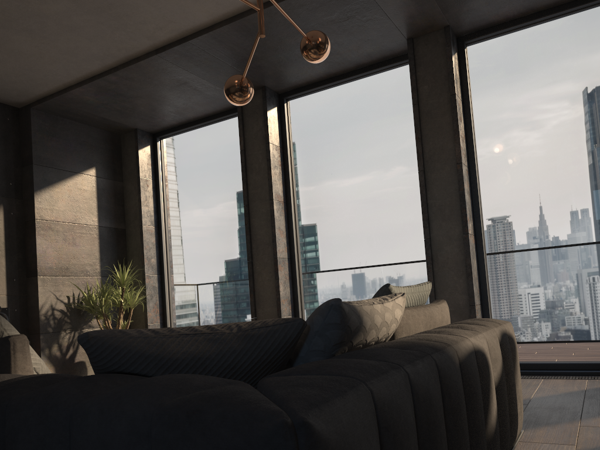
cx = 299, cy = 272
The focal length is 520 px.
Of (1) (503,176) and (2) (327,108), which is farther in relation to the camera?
(2) (327,108)

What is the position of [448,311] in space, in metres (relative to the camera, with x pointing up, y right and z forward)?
(-0.18, 0.70, 2.44)

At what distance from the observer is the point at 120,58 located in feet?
15.4

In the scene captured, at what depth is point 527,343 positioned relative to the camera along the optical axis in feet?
14.3

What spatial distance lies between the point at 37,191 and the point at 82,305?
4.34 feet

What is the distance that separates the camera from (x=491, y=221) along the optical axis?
4520mm

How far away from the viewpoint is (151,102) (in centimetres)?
561

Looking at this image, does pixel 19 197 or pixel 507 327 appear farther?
pixel 19 197

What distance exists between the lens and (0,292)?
527 centimetres

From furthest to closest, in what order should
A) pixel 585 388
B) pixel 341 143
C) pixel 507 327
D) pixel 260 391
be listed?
pixel 341 143 → pixel 585 388 → pixel 507 327 → pixel 260 391

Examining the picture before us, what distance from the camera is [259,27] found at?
255 cm

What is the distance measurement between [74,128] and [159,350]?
564cm

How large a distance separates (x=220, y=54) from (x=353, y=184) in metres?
1.74

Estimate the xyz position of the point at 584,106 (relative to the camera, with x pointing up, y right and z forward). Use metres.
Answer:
(1.33, 2.29, 4.17)

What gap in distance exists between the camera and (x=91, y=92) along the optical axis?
5.27m

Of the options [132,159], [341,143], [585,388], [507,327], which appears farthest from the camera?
[132,159]

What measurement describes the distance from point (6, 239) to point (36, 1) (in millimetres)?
2546

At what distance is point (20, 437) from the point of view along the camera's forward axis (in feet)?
3.25

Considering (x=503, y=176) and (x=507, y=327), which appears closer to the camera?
(x=507, y=327)

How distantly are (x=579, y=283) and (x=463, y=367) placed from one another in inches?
127

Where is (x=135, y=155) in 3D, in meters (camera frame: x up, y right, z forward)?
(1.45, -2.04, 6.41)

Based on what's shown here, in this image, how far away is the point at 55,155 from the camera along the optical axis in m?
5.73

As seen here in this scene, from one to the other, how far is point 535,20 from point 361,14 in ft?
4.90
